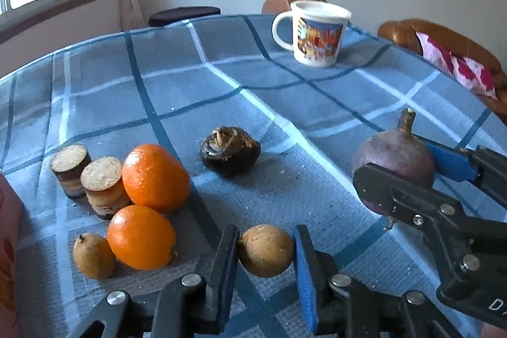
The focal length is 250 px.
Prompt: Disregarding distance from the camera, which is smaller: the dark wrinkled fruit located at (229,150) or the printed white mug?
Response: the dark wrinkled fruit

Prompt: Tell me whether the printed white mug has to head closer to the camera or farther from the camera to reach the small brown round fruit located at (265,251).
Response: closer

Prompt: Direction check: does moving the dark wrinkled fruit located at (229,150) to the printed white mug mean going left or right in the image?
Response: right

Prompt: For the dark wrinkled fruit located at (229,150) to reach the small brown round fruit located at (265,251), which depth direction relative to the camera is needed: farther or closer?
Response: closer

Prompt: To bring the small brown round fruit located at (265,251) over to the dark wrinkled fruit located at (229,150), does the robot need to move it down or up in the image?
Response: up

